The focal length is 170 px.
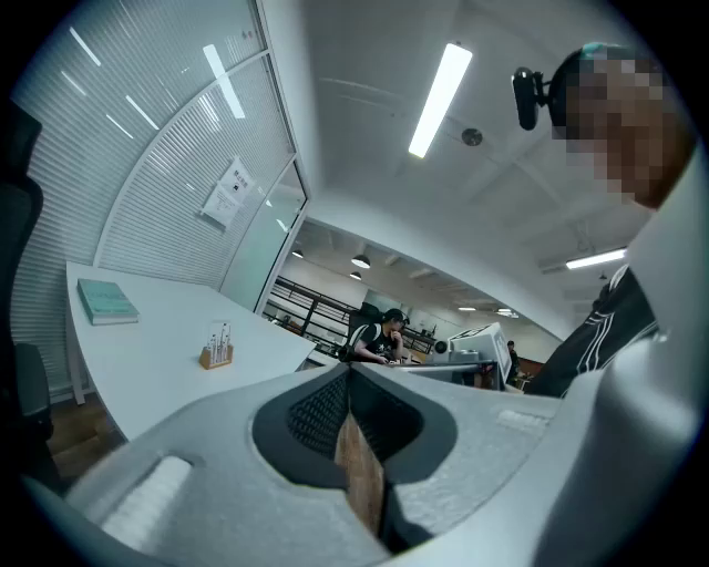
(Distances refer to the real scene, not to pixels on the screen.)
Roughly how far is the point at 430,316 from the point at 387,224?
3.456m

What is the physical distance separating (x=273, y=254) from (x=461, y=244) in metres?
3.030

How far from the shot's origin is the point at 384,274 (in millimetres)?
4922

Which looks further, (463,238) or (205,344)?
(463,238)

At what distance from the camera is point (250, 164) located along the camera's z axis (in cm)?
107.1

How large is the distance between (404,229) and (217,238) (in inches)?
97.09

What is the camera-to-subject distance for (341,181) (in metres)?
2.653

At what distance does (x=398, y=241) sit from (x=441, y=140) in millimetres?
1655

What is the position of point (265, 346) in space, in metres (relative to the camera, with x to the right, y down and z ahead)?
(-0.401, 0.297, 0.687)

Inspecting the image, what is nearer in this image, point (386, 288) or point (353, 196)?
point (353, 196)

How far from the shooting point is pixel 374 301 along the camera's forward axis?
4.818m

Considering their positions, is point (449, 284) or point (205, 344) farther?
point (449, 284)

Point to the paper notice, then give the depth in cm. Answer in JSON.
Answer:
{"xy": [224, 193], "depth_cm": 95.1}

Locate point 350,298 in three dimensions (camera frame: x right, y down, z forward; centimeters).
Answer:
(-6.8, 50.5, 489.3)

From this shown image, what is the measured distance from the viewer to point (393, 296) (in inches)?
189.81

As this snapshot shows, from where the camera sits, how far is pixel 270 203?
163.7 centimetres

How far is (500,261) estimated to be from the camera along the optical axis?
2.577 metres

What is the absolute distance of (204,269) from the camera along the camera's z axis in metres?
1.049
